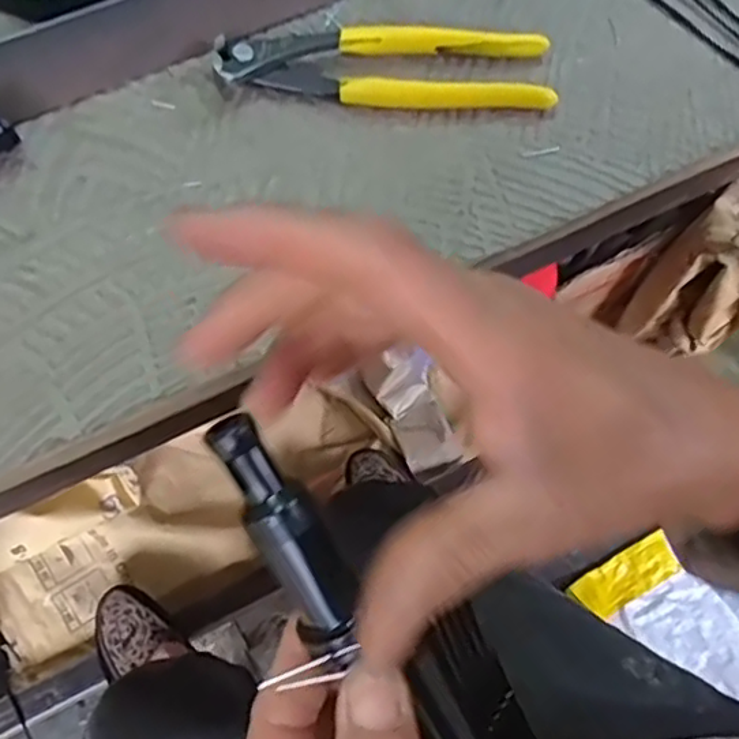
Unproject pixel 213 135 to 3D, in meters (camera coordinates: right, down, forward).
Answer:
(-0.075, -0.112, 0.367)

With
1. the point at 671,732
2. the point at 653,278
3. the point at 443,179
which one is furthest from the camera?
the point at 653,278

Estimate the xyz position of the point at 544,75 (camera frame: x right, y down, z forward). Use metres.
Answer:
(0.090, -0.151, 0.394)

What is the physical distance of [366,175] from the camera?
361mm

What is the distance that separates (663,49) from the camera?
410 millimetres

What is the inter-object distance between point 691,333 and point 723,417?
3.164 feet

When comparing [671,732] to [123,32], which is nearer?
[123,32]

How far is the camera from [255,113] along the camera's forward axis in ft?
1.229

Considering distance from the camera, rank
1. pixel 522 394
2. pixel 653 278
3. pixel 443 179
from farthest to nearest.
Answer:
pixel 653 278 → pixel 443 179 → pixel 522 394

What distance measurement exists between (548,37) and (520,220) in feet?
0.404

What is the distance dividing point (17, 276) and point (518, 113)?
0.812ft

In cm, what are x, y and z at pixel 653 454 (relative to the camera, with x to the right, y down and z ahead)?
(6.8, 2.0, 18.3)

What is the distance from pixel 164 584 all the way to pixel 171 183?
2.347ft

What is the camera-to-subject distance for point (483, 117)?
0.381 m

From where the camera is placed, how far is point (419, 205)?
356mm

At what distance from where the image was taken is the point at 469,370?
169 millimetres

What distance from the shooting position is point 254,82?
0.379 metres

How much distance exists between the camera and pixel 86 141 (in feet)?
1.189

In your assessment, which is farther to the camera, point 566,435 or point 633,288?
point 633,288

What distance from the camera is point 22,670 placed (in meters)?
0.921

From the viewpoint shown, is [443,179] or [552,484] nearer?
[552,484]

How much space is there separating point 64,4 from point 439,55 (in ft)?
0.650

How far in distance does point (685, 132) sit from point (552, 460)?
10.74 inches
